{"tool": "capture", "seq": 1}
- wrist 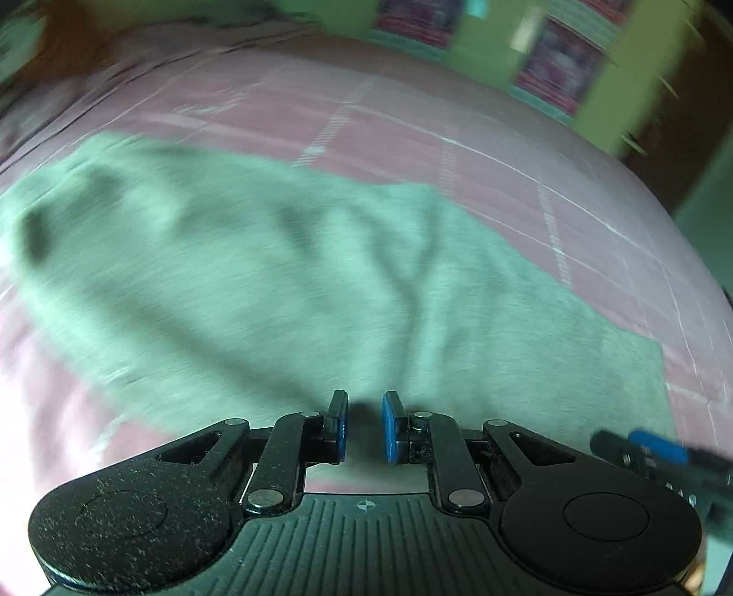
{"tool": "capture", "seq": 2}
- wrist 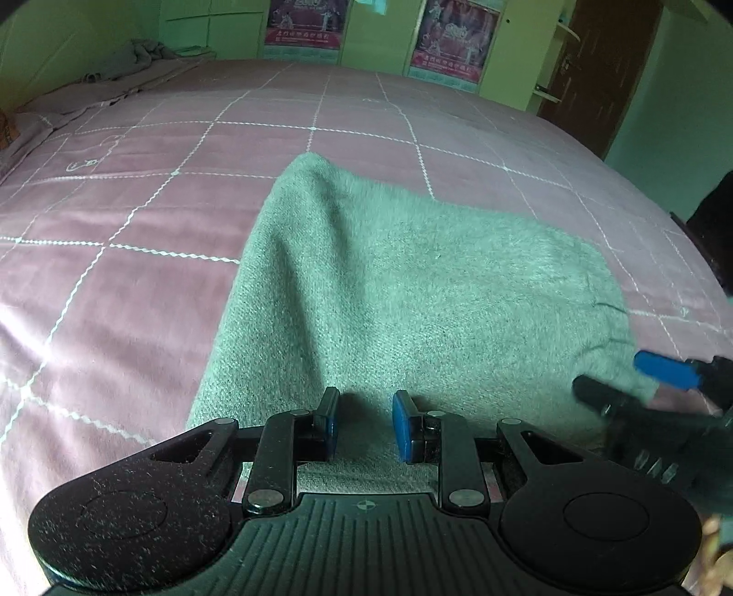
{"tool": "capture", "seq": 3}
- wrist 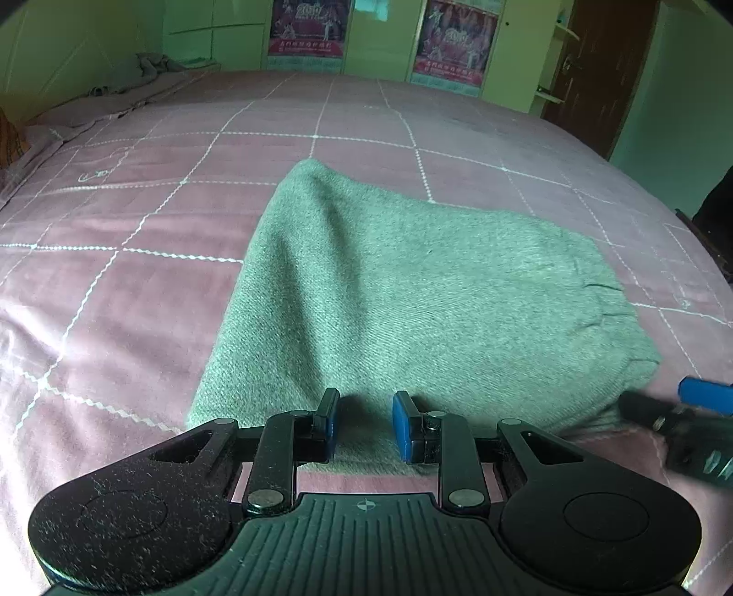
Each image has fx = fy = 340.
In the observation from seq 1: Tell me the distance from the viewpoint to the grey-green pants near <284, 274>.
Approximately 21 cm

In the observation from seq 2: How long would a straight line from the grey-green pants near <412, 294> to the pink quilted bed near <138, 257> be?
Approximately 21 cm

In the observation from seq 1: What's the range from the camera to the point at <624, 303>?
Approximately 35 cm

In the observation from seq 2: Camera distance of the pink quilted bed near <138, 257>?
Approximately 22 cm

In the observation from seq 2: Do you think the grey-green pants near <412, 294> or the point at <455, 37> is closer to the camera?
The grey-green pants near <412, 294>

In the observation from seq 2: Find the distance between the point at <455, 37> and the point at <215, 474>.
Approximately 197 cm

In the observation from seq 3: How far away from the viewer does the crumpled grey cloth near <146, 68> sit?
Approximately 72 cm

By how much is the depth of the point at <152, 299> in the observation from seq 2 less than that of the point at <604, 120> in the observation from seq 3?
167 cm

